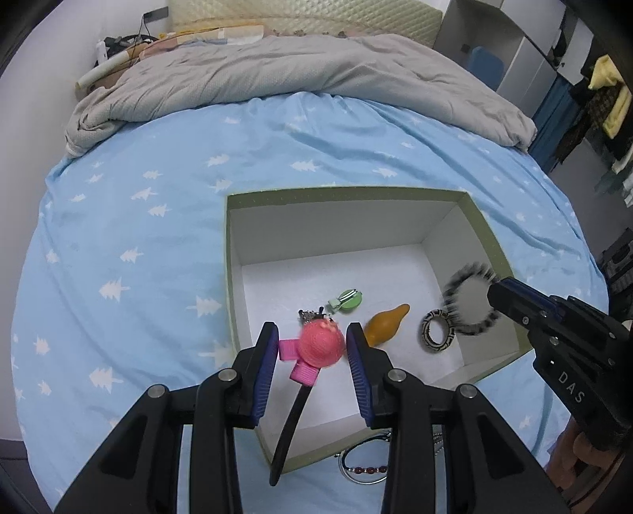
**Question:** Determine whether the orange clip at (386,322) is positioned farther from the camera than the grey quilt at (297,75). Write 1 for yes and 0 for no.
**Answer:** 0

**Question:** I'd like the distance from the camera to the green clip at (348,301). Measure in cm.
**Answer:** 24.9 centimetres

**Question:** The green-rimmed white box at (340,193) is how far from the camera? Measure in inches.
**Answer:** 7.4 inches

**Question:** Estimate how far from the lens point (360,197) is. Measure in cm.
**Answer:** 19.7 centimetres

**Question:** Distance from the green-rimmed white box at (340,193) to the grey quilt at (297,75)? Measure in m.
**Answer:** 0.440 metres

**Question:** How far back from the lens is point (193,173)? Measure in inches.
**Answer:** 12.3 inches

